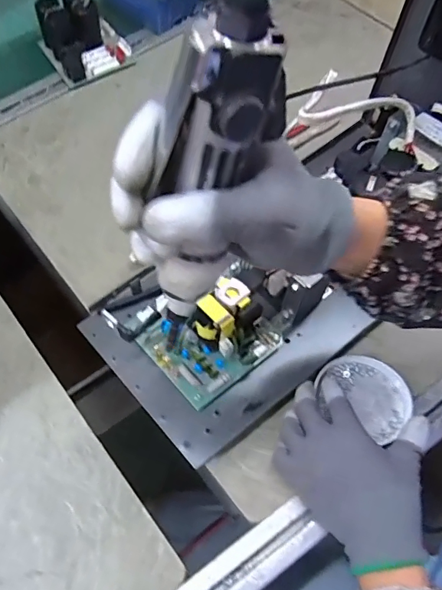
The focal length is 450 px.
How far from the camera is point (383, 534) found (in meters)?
0.333

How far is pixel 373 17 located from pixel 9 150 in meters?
0.574

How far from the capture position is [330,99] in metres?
0.550

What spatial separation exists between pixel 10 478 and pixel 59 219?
1.031 ft

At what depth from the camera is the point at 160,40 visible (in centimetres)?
74.0

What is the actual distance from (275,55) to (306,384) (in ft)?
0.961

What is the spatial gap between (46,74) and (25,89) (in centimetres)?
3.9

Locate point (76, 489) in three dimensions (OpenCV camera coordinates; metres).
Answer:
(-0.135, 0.183, 0.372)

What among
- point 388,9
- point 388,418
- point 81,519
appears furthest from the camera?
point 388,9

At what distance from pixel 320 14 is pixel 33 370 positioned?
27.45 inches

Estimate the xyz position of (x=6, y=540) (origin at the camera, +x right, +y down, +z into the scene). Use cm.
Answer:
(-19.1, 21.9, 34.0)

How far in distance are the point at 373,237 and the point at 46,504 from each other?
338mm

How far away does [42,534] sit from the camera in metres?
0.346

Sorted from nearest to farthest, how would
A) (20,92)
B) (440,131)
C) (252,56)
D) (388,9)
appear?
(252,56), (440,131), (20,92), (388,9)

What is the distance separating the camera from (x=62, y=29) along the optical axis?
658mm

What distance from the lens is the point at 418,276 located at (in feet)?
0.963

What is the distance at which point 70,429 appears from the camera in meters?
0.399

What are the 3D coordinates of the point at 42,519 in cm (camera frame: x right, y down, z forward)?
(-16.2, 20.5, 35.3)

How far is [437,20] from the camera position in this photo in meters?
0.500

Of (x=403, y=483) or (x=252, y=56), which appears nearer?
(x=252, y=56)

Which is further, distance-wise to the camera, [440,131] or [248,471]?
[440,131]

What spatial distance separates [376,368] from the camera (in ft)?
1.491
